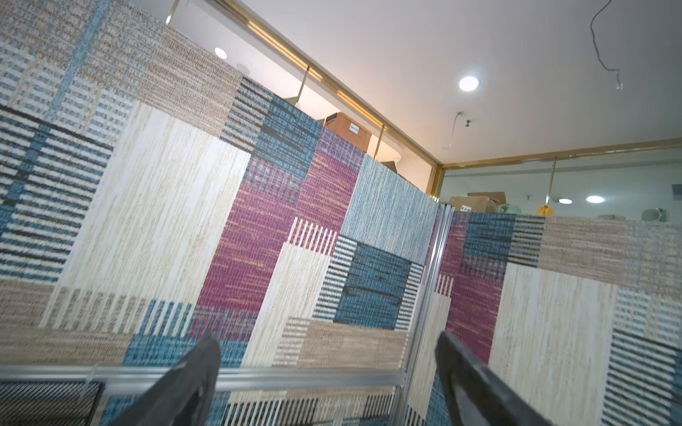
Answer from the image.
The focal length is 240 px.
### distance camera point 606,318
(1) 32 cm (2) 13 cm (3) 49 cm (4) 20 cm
(3)

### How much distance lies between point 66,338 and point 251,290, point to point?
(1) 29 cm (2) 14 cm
(1)

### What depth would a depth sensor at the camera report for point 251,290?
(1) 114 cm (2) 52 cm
(2)

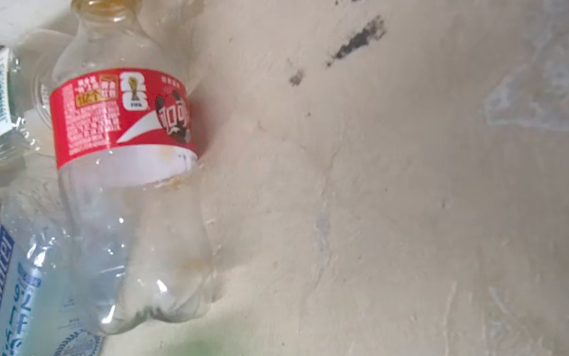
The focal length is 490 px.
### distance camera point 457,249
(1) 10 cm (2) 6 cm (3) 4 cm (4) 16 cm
(4)

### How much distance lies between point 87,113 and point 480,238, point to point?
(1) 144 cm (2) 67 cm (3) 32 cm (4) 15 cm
(4)

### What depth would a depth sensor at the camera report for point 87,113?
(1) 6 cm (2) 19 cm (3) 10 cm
(2)

